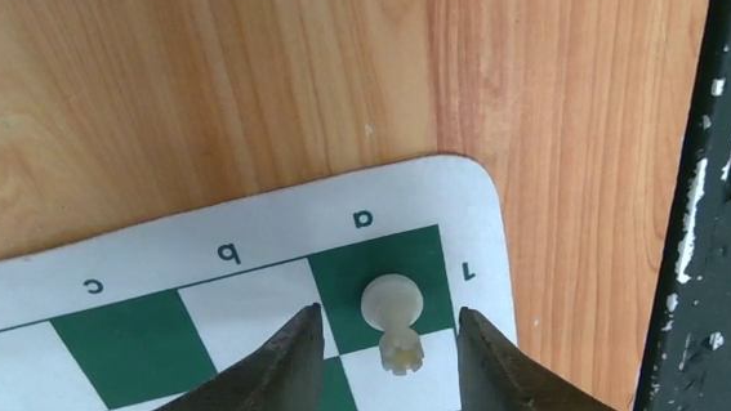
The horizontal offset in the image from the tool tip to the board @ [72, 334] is 9.0 centimetres to the left.
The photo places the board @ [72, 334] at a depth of 15.7 centimetres.
